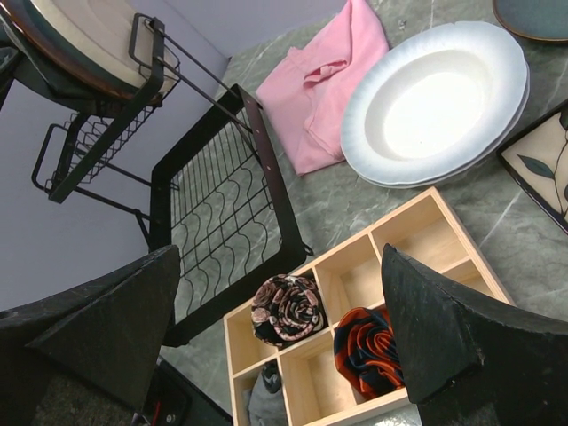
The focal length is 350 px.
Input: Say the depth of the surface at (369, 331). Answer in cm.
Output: 33.0
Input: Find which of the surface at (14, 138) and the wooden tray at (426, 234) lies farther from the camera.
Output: surface at (14, 138)
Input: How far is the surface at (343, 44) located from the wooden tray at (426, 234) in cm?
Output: 36.3
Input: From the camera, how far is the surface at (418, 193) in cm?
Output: 40.6
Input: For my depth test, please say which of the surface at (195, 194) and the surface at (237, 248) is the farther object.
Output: surface at (195, 194)
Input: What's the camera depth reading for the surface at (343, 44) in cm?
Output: 57.2
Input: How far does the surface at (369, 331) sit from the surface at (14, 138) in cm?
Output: 72.1
